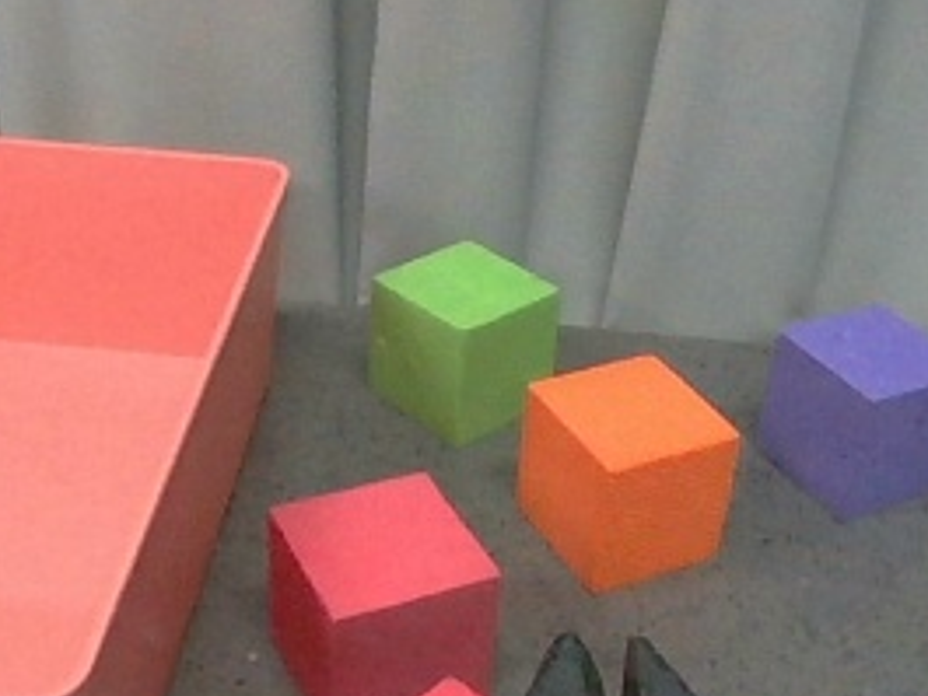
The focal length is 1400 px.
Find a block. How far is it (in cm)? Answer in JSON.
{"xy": [621, 456], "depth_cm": 51.0}
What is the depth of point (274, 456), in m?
0.609
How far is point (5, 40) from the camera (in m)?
0.664
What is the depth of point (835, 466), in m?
0.583
